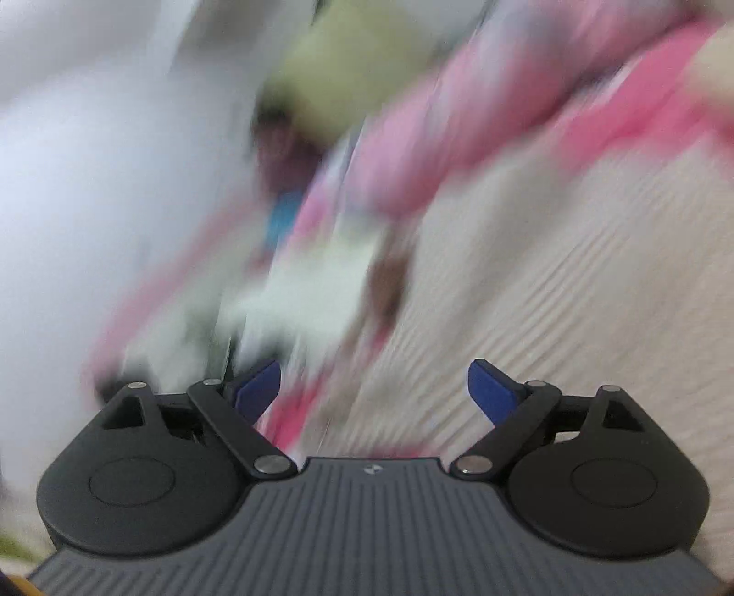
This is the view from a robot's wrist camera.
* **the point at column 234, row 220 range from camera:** 1879 mm
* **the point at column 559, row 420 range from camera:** 80 mm
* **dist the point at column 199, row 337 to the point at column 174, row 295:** 367 mm
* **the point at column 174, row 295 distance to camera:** 1474 mm
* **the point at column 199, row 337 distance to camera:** 1270 mm
